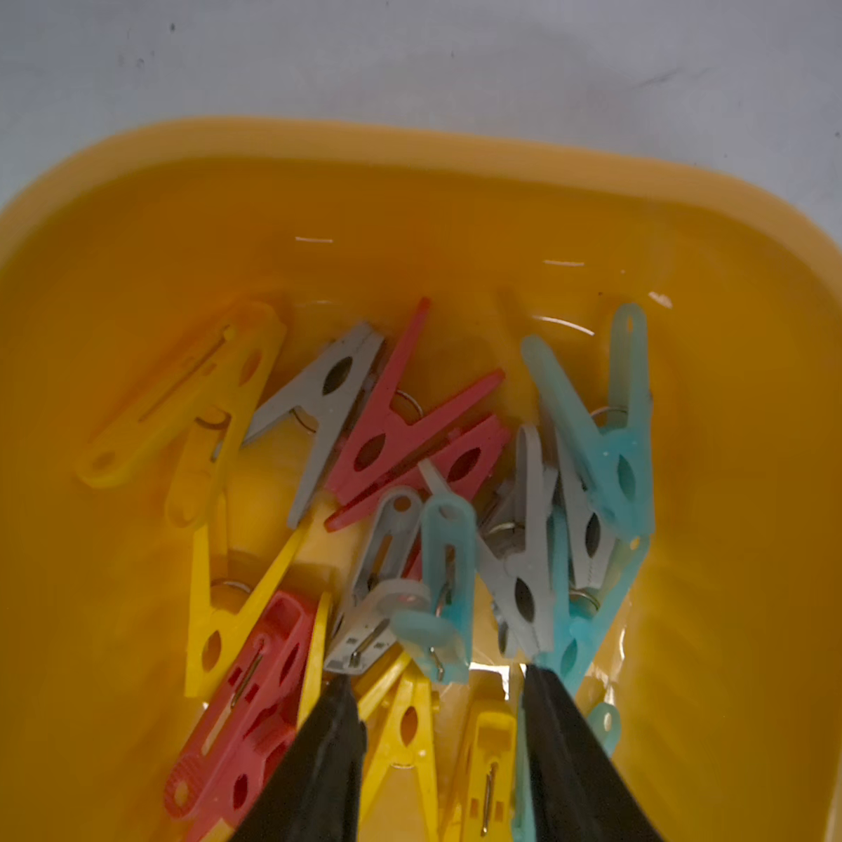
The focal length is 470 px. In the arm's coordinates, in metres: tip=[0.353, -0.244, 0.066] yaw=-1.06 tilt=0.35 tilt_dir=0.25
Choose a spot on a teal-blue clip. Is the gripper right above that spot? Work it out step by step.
Teal-blue clip: pixel (432, 636)
Where the gripper would land: (415, 628)
Gap right in the picture ~ 0.004 m
Gap up in the picture ~ -0.002 m
Picture right, in the arm's axes = (cos(yaw), sin(yaw)) = (cos(-1.06), sin(-1.06)) = (0.489, -0.872)
Picture up, in the arm's axes = (-sin(yaw), cos(yaw)) = (0.872, 0.489)
Move = gap right * picture right + gap up * picture up = 0.004 * (0.489, -0.872) + (-0.002) * (0.872, 0.489) = (0.000, -0.004) m
New position = tip + move = (0.353, -0.244) + (0.000, -0.004) = (0.353, -0.248) m
Distance to move = sqrt(0.000**2 + (-0.004)**2) = 0.004 m
Lined up (within 0.02 m)? 0.004 < 0.02, so yes
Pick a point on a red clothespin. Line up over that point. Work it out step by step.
Red clothespin: pixel (241, 738)
Where the gripper would land: (415, 628)
Gap right in the picture ~ -0.046 m
Gap up in the picture ~ -0.031 m
Picture right, in the arm's axes = (cos(yaw), sin(yaw)) = (cos(-1.06), sin(-1.06)) = (0.489, -0.872)
Picture up, in the arm's axes = (-sin(yaw), cos(yaw)) = (0.872, 0.489)
Move = gap right * picture right + gap up * picture up = -0.046 * (0.489, -0.872) + (-0.031) * (0.872, 0.489) = (-0.050, 0.025) m
New position = tip + move = (0.353, -0.244) + (-0.050, 0.025) = (0.303, -0.219) m
Distance to move = sqrt((-0.050)**2 + 0.025**2) = 0.056 m
Lined up before the move (within 0.02 m)? 0.056 >= 0.02, so no
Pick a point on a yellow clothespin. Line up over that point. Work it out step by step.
Yellow clothespin: pixel (198, 401)
Where the gripper would land: (415, 628)
Gap right in the picture ~ -0.051 m
Gap up in the picture ~ 0.053 m
Picture right, in the arm's axes = (cos(yaw), sin(yaw)) = (cos(-1.06), sin(-1.06)) = (0.489, -0.872)
Picture up, in the arm's axes = (-sin(yaw), cos(yaw)) = (0.872, 0.489)
Move = gap right * picture right + gap up * picture up = -0.051 * (0.489, -0.872) + 0.053 * (0.872, 0.489) = (0.021, 0.070) m
New position = tip + move = (0.353, -0.244) + (0.021, 0.070) = (0.374, -0.174) m
Distance to move = sqrt(0.021**2 + 0.070**2) = 0.073 m
Lined up before the move (within 0.02 m)? 0.073 >= 0.02, so no
